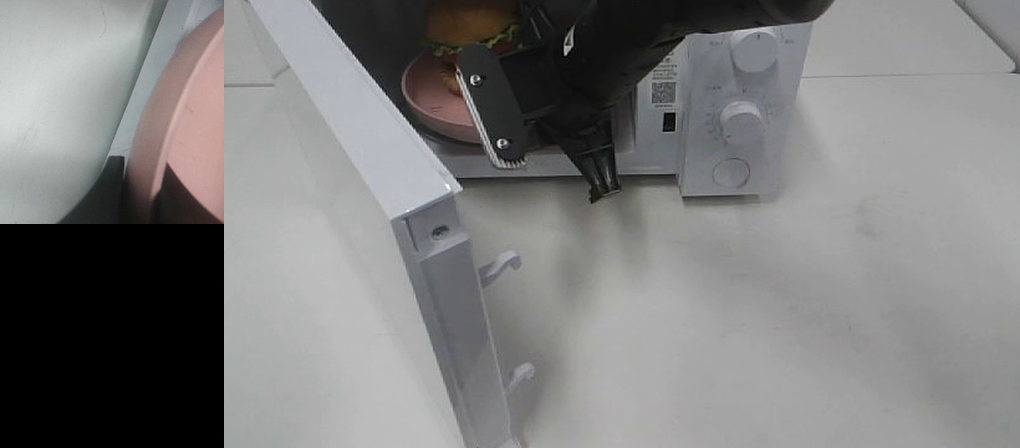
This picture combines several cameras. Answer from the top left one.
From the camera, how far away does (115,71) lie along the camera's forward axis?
0.777ft

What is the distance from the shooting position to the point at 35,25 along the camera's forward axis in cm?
20.7

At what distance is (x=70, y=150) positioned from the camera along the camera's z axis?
233 millimetres

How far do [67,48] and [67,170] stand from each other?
0.251 feet

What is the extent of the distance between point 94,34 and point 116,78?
31 mm

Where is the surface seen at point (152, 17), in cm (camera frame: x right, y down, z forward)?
(2.7, -6.3, 24.3)

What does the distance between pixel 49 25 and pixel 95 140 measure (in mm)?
78

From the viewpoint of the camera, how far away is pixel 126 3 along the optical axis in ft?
0.76

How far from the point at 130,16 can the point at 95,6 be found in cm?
2.6

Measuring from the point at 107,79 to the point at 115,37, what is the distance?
0.03 metres

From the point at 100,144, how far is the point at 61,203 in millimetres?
45

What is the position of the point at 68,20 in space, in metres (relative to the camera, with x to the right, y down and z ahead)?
(-0.025, -0.053, 0.216)

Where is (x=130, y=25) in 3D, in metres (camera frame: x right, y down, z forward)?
(0.012, -0.057, 0.237)

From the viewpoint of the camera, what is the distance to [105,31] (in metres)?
0.23

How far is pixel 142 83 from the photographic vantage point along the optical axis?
0.24m

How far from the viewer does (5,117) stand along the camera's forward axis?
209 mm

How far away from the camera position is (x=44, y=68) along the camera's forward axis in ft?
0.70

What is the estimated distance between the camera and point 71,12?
0.22 metres
